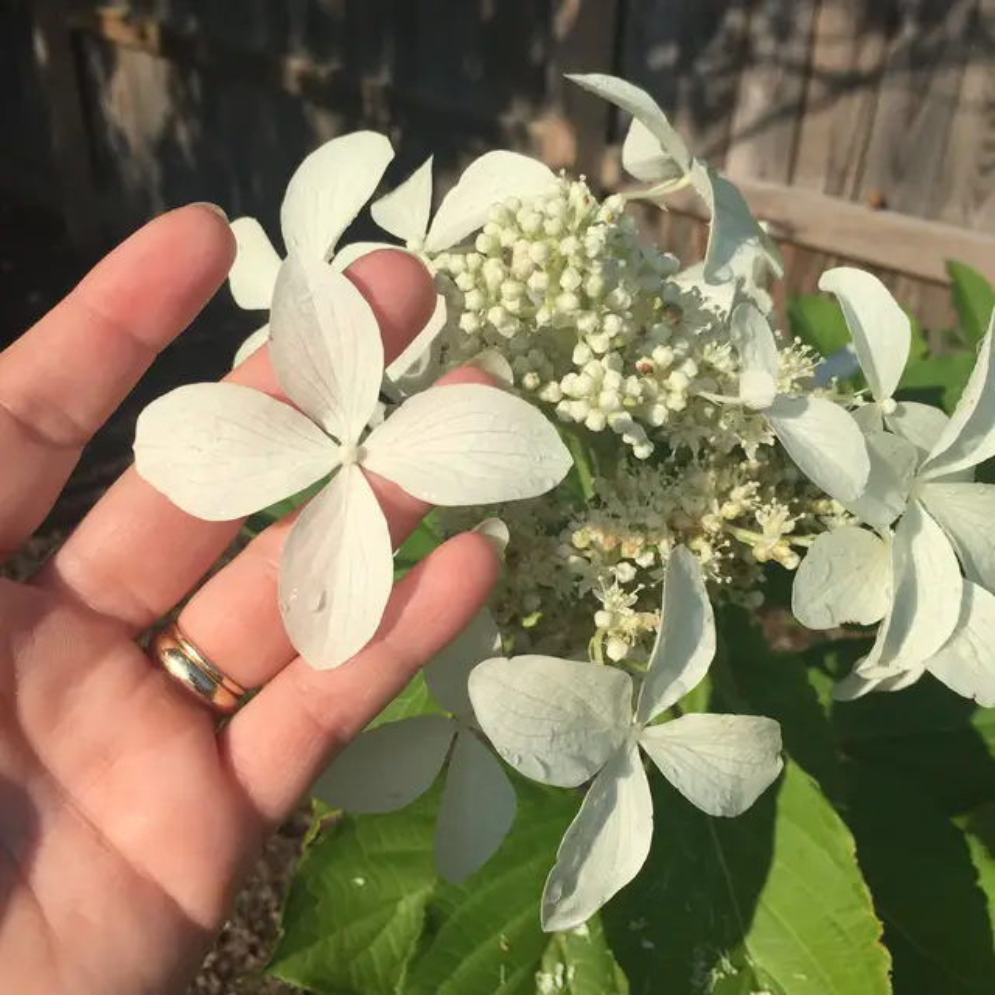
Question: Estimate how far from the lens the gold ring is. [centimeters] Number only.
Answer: 31.2

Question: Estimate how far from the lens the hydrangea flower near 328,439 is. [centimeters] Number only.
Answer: 27.2

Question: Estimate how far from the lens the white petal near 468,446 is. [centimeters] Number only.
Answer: 25.8

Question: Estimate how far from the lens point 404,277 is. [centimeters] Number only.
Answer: 27.6

